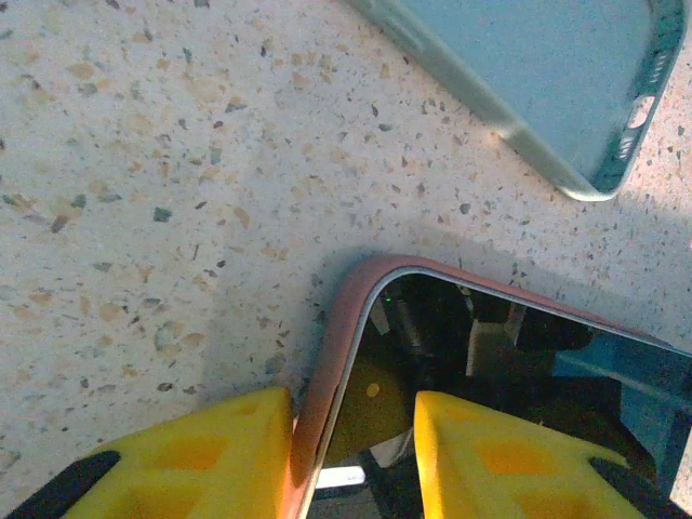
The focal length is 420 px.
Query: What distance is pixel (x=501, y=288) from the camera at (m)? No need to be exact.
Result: 0.11 m
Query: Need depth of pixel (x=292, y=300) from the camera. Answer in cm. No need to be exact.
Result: 9 cm
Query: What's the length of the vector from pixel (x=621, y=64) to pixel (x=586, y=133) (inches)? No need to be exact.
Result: 1 in
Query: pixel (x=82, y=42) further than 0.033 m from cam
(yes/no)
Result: Yes
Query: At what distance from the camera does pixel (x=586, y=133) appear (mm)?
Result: 128 mm
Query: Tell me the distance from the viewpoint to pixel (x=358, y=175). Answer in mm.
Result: 96 mm
